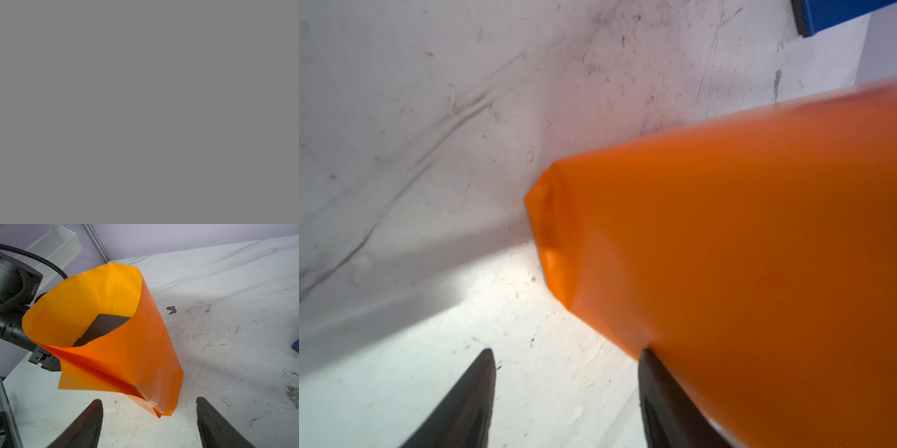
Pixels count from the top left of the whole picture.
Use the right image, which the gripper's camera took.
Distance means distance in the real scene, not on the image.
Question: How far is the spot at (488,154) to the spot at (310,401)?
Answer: About 0.106 m

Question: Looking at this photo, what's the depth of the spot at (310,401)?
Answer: About 0.079 m

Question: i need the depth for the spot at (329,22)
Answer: About 0.064 m

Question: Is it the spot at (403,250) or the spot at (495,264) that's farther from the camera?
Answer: The spot at (495,264)

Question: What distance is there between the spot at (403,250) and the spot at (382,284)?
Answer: About 0.014 m

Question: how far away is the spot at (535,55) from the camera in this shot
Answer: About 0.106 m

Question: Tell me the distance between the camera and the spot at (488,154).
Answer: About 0.102 m

